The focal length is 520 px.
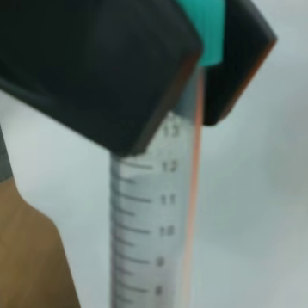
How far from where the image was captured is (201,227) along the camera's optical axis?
1.217 ft

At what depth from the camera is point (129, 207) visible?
0.099 m

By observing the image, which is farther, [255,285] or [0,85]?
[255,285]

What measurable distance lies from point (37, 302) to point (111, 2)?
105.0cm

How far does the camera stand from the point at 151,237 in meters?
0.099

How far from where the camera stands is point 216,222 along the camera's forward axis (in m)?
0.368

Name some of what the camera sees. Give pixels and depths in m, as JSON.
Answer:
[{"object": "graduated tube", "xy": [151, 241], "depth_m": 0.100}]

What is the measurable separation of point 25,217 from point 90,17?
112.0cm

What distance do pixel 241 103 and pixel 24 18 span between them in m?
0.333

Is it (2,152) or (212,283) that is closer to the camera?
(212,283)

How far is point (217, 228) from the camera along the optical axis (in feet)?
1.202

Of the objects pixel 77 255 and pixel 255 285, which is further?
pixel 77 255

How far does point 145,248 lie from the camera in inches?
3.94

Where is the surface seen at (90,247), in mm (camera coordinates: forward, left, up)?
(395, 47, -70)

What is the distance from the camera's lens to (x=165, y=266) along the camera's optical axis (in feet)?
0.334

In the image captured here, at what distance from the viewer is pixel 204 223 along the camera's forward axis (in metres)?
0.371

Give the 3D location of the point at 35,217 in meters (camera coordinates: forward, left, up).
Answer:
(1.147, 0.255, -0.137)

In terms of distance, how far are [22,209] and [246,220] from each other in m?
0.888
